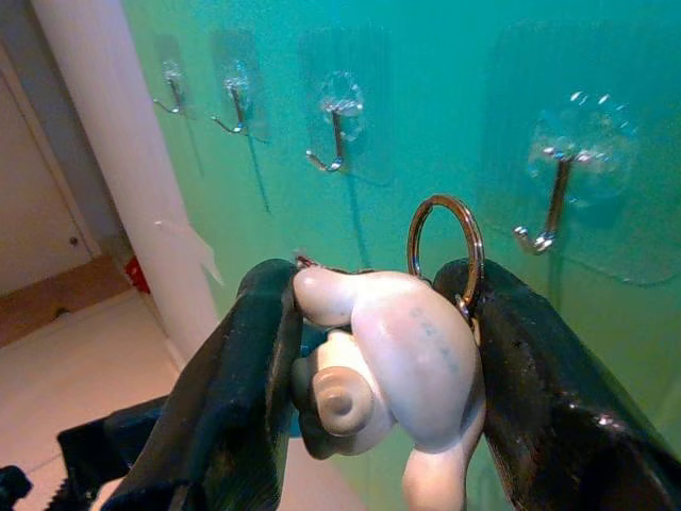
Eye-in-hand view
sensor-to-white figurine fob at pixel (x=394, y=362) distance (inches) = 2.9
distance between the white figurine fob at pixel (x=394, y=362) and point (x=127, y=52) (inches) = 16.6
point (x=576, y=98) distance from lens (inches) = 3.8
d(point (x=298, y=161), point (x=245, y=95)) (inches) = 2.0
point (x=298, y=161) depth from viewpoint (inches) = 8.1
